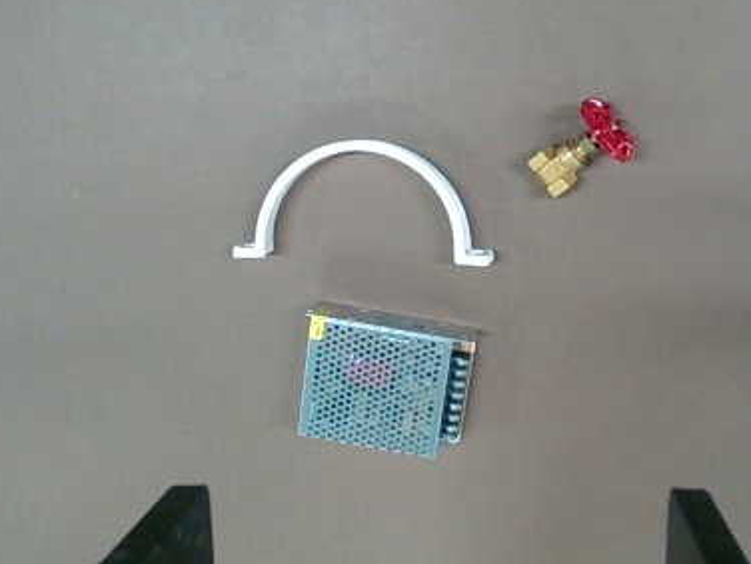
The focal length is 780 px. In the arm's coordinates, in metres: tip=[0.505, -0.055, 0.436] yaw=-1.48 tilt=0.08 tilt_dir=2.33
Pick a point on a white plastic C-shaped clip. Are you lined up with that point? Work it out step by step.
White plastic C-shaped clip: pixel (470, 255)
Spot straight below the gripper: (510, 240)
Error right in the picture: about -0.029 m
Error up in the picture: about -0.006 m
Picture right, in the arm's axes = (cos(yaw), sin(yaw)) = (cos(-1.48), sin(-1.48)) = (0.091, -0.996)
Picture up, in the arm's axes = (-sin(yaw), cos(yaw)) = (0.996, 0.091)
Move = error right * picture right + error up * picture up = -0.029 * (0.091, -0.996) + (-0.006) * (0.996, 0.091) = (-0.009, 0.028) m
Target = tip + move = (0.505, -0.055) + (-0.009, 0.028) = (0.496, -0.027) m
Distance to move = sqrt((-0.009)^2 + 0.028^2) = 0.029 m
Lined up (within 0.02 m)? 0.029 >= 0.02, so no
